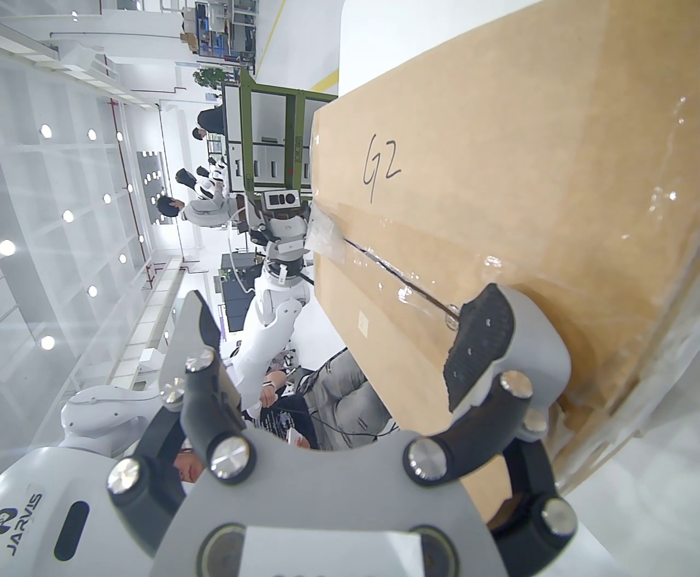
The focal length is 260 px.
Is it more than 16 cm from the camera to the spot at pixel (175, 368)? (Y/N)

N

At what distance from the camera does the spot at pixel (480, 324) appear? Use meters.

Estimated at 0.086 m.

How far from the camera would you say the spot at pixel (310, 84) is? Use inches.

Looks like 104.3 in.

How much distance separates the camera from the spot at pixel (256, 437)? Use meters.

0.061 m or so.

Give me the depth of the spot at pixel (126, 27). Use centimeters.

The spot at pixel (126, 27) sits about 412.7 cm away.

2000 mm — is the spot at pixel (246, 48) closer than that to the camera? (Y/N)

N

